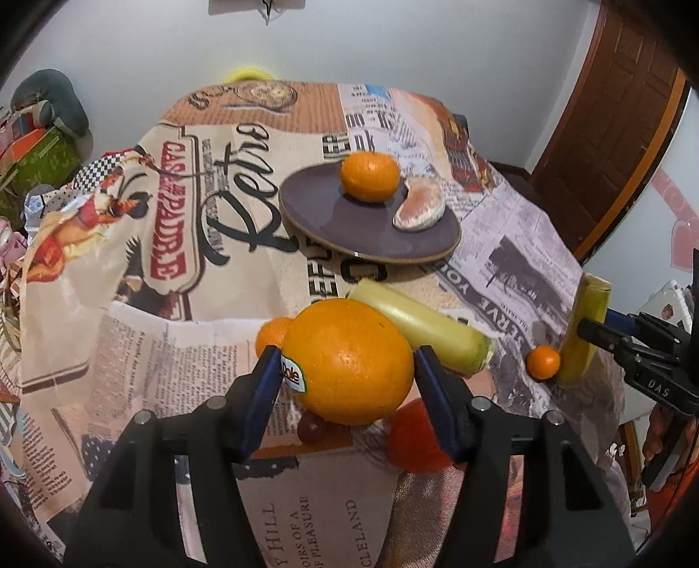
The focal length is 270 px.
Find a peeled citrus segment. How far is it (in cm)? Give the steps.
Position in the image: (420, 203)
Edge pixels: (404, 199), (444, 212)
Span in pixels = sqrt((444 - 404)^2 + (212 - 199)^2) = 42 px
True span: about 4.5 cm
Depth = focal length * true span / span in pixels = 270 * 4.5 / 42 = 28.9 cm
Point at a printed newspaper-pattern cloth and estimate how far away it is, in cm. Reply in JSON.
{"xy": [175, 245], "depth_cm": 21.5}
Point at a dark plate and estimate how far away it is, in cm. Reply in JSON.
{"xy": [332, 219], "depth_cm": 25.7}
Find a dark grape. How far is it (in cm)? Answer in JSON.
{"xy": [311, 428], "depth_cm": 13.8}
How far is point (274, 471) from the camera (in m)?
0.13
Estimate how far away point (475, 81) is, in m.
1.10
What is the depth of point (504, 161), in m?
1.71
